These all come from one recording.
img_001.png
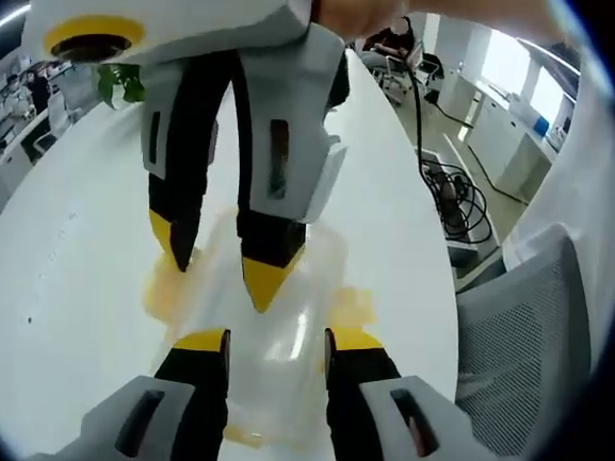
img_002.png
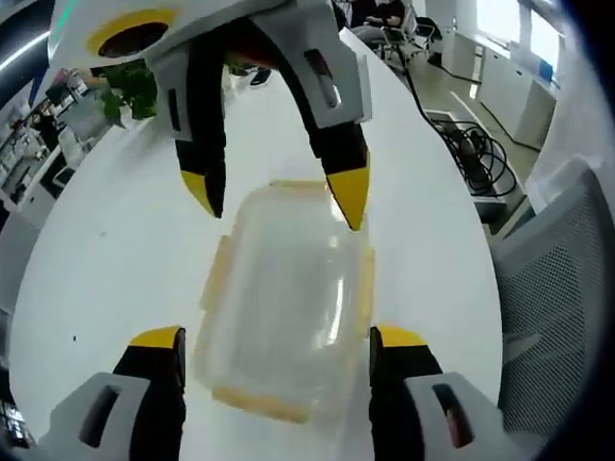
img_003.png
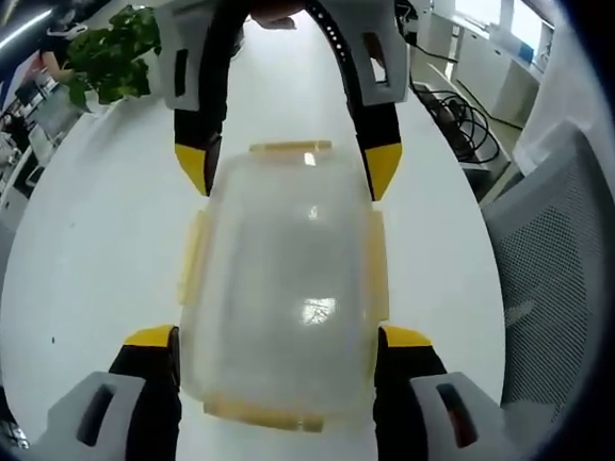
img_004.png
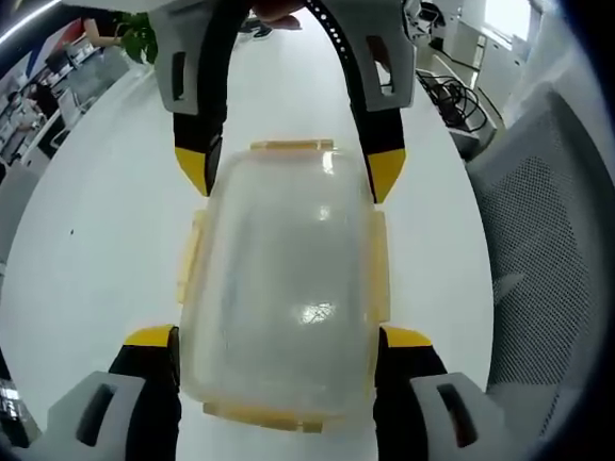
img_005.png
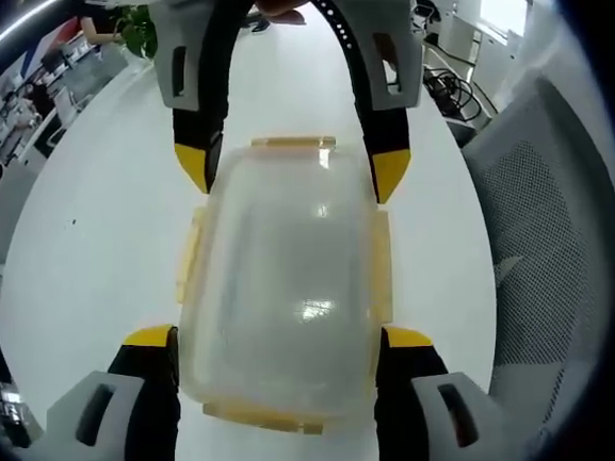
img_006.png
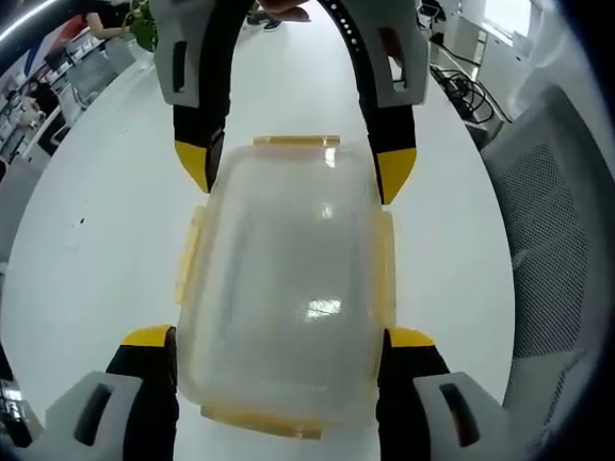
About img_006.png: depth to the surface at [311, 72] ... 32 centimeters
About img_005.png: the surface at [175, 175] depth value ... 24 centimeters
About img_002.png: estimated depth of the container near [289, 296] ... 22 centimeters
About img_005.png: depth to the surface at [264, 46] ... 42 centimeters
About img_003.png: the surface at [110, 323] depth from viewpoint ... 17 centimeters
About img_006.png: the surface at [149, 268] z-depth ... 19 centimeters
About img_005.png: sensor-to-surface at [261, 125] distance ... 27 centimeters
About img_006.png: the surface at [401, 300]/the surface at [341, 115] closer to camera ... the surface at [401, 300]
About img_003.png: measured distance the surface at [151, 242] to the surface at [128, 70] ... 40 centimeters
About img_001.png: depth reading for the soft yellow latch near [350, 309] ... 22 centimeters
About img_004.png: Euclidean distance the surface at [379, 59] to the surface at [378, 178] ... 6 centimeters
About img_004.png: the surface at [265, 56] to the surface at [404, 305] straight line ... 55 centimeters
